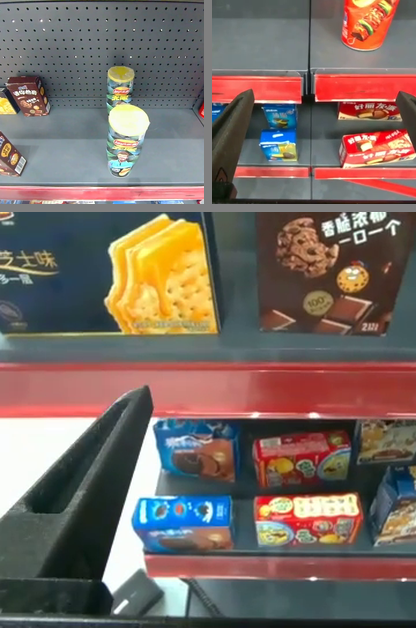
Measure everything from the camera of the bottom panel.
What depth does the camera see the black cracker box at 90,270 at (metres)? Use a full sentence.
In camera coordinates, the black cracker box at 90,270 has a depth of 0.255 metres.
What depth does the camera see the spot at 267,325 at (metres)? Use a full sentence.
In camera coordinates, the spot at 267,325 has a depth of 0.265 metres.
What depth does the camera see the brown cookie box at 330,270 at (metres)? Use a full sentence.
In camera coordinates, the brown cookie box at 330,270 has a depth of 0.224 metres.
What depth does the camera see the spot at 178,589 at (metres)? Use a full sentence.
In camera coordinates, the spot at 178,589 has a depth of 1.013 metres.
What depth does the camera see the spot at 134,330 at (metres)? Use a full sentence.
In camera coordinates, the spot at 134,330 has a depth of 0.286 metres.
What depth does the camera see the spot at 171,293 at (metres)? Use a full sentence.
In camera coordinates, the spot at 171,293 has a depth of 0.258 metres.
